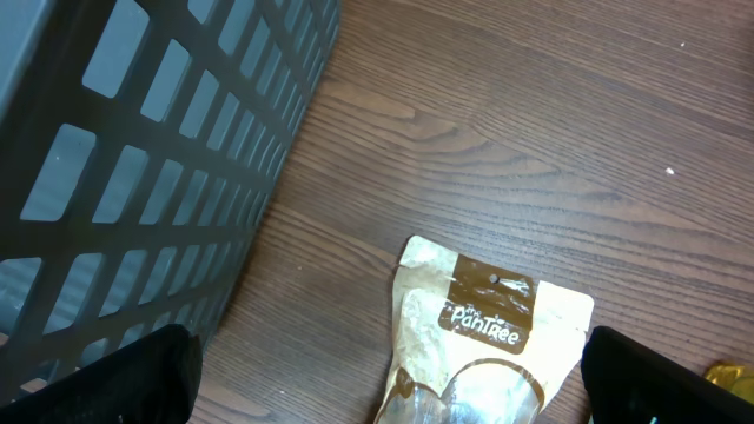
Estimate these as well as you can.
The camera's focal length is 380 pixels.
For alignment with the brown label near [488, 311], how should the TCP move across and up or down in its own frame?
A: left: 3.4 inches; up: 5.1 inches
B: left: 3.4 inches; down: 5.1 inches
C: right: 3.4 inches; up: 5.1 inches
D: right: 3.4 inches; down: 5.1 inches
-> D
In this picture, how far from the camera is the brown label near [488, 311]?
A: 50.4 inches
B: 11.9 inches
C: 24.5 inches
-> B
